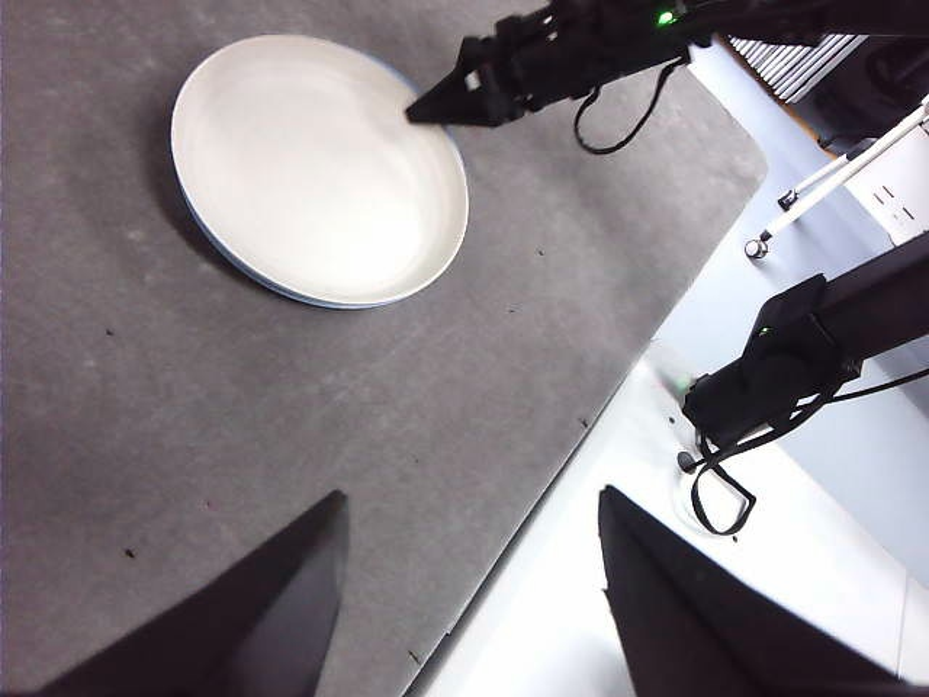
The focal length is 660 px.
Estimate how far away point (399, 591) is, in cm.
38.4
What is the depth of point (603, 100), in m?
0.78
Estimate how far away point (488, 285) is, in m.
0.54
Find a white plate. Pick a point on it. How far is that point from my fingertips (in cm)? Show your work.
Where the fingertips would meet: at (480, 507), depth ~ 12.3 cm
White plate: at (312, 167), depth ~ 49.4 cm
Ahead = object depth - fingertip depth = 49.4 - 12.3 = 37.1 cm
Right of the fingertips ~ -12.3 cm
Down from the fingertips ~ -16.6 cm
Straight-line distance = sqrt(ahead**2 + right**2 + down**2) = sqrt(37.1**2 + (-12.3)**2 + (-16.6)**2) = 42.5 cm
